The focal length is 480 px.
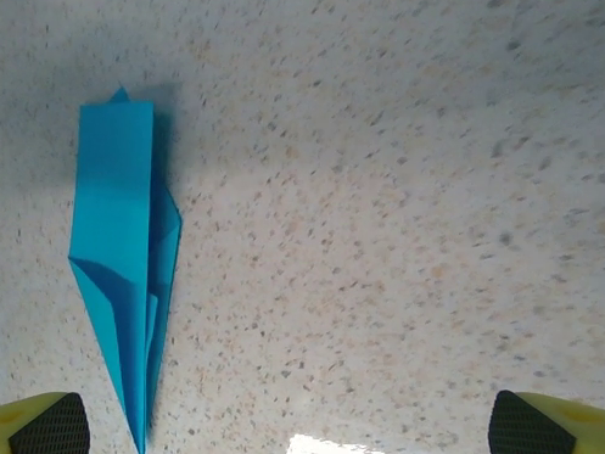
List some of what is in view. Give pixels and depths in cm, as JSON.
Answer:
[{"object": "paper plane", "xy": [122, 273], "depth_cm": 25.3}]

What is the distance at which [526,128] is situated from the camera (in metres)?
0.168

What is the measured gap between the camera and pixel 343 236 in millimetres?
203

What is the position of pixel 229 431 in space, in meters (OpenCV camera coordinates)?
(-0.036, 0.102, 0.232)

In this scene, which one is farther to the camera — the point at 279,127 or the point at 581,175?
the point at 279,127

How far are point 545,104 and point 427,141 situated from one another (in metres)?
0.041

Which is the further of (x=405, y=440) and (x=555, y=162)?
(x=405, y=440)

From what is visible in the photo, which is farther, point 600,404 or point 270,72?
point 270,72

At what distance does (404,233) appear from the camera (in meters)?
0.189

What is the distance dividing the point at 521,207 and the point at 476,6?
2.95 inches

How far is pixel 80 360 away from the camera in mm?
293

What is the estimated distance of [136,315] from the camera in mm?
247

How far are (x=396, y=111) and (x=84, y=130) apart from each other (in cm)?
18.8

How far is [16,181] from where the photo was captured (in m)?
0.333

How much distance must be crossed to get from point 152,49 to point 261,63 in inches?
3.02

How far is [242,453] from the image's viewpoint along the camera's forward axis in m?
0.228

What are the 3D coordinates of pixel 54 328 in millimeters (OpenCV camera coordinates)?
(-166, 67, 308)

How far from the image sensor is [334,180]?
0.673ft
